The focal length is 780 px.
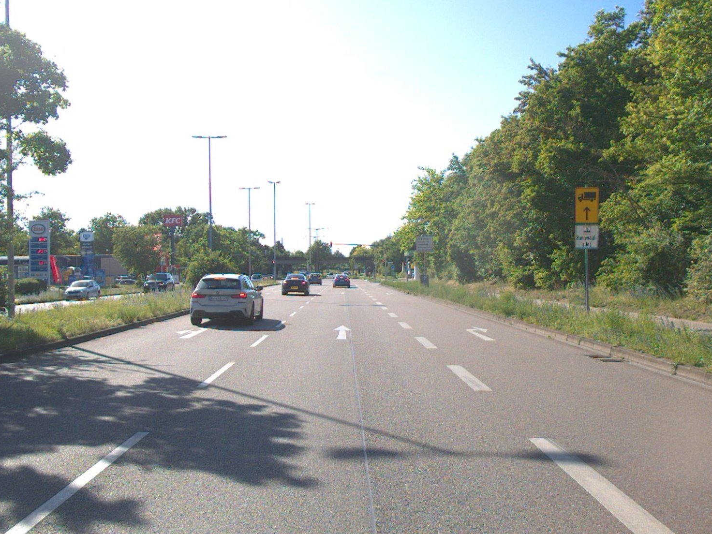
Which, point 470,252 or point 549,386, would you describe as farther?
point 470,252

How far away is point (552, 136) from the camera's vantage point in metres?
39.8

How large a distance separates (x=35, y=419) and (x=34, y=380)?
3180mm

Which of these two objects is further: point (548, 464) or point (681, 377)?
point (681, 377)

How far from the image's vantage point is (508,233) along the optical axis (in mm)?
46183

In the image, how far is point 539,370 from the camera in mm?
12745

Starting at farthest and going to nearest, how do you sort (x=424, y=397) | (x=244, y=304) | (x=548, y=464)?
(x=244, y=304)
(x=424, y=397)
(x=548, y=464)

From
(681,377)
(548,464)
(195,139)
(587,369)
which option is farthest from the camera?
(195,139)

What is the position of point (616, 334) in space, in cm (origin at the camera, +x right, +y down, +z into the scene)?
(529, 131, 1582)

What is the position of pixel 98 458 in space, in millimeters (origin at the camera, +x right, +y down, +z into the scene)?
(-2174, 1540, 6605)

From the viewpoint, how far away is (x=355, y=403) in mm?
9453

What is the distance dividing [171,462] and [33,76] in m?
11.6

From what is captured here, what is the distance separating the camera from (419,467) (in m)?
6.38

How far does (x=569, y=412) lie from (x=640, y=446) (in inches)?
71.2

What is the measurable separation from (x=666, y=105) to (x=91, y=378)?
879 inches

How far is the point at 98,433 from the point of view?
25.1 ft

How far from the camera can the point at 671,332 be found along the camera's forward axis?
14.9 metres

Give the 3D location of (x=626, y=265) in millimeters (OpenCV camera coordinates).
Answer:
(10202, -38, 29453)

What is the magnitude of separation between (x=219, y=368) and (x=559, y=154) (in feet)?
87.7

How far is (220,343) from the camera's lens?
17.5 meters

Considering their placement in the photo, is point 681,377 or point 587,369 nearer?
point 681,377

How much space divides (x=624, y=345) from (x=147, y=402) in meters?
9.78

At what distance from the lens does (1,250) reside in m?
17.8
